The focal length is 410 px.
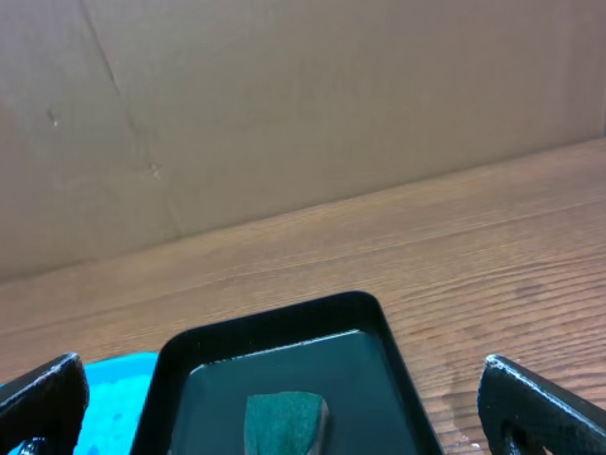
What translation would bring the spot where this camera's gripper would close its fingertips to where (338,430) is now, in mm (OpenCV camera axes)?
(30, 103, 185)

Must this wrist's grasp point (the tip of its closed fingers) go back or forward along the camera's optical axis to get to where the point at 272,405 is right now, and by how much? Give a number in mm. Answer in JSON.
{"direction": "forward", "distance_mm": 182}

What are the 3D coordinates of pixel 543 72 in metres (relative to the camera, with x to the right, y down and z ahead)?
(0.329, -0.212, 0.575)

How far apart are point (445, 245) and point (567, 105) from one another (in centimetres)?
32.7

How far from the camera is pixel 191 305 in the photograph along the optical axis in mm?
468

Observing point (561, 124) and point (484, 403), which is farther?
point (561, 124)

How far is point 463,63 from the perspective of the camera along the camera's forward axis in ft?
1.835

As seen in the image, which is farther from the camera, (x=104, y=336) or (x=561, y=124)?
(x=561, y=124)

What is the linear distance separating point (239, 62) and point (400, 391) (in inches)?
17.16

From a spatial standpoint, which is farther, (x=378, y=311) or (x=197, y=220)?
(x=197, y=220)

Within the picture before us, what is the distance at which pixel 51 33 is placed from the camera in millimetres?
490

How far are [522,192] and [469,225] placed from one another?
0.329ft

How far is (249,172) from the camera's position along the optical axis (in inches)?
23.82

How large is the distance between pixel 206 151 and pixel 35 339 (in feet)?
1.067

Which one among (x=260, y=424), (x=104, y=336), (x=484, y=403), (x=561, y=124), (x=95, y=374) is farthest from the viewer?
(x=561, y=124)

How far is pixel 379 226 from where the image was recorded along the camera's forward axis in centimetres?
53.4

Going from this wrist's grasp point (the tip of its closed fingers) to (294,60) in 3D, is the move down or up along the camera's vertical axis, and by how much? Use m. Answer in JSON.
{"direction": "up", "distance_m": 0.254}

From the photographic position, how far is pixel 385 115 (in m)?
0.584

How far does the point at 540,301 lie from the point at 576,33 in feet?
1.339

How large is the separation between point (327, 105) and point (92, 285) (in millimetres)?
420

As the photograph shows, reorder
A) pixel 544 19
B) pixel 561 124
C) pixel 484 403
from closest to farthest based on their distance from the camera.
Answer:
1. pixel 484 403
2. pixel 544 19
3. pixel 561 124

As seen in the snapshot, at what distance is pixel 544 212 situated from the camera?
47.3cm

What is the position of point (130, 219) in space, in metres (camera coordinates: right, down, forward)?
(-0.269, -0.013, 0.623)

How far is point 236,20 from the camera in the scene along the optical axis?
0.507m

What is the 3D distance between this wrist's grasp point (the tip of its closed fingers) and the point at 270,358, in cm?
27.4

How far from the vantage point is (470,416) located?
0.274 metres

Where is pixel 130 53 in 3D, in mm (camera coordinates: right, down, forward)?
(-222, -223, 511)
